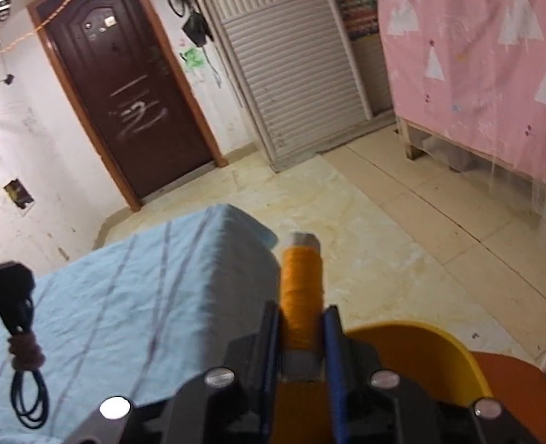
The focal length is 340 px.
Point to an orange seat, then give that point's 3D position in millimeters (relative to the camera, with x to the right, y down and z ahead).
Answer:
(521, 400), at (322, 234, 305)

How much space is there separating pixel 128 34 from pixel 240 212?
8.445 feet

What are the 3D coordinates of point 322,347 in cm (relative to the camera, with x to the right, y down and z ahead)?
(1.6, 4.1, 10.6)

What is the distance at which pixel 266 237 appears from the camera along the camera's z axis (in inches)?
17.22

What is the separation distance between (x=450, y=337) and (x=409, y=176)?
152.2 cm

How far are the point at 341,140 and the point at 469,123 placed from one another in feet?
3.70

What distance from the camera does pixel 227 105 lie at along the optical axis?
253.6 centimetres

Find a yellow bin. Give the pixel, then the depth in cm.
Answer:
(409, 346), 28.3 cm

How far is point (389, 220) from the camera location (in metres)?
1.42

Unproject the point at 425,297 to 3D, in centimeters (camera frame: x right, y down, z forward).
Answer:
(50.6, 25.2, 102.4)

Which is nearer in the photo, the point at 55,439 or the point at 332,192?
the point at 55,439

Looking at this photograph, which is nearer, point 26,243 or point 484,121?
point 484,121

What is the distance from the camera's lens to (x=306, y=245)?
12.9 cm

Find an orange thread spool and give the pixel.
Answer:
(302, 291)

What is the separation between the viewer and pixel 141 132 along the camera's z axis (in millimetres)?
2527

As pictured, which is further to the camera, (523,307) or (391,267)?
(391,267)

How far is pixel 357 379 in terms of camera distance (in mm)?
77

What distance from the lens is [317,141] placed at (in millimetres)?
2191

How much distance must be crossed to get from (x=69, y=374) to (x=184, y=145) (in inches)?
102.94

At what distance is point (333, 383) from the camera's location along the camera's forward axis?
79 millimetres
